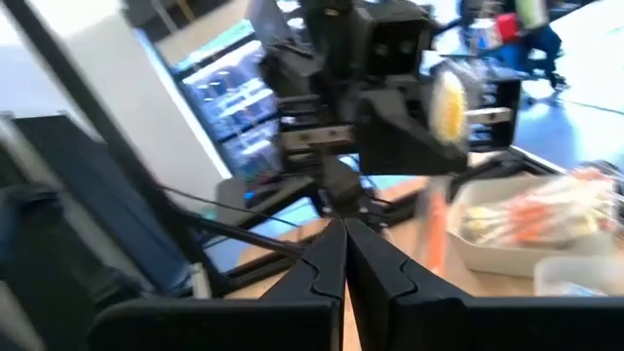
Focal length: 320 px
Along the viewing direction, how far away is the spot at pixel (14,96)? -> 252 centimetres.
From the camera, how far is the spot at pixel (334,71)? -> 29 centimetres.
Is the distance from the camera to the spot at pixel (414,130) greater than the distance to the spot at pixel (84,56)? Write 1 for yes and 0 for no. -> 0
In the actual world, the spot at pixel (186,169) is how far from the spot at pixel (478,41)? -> 314 centimetres.
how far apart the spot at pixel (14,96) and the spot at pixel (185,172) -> 158 centimetres.
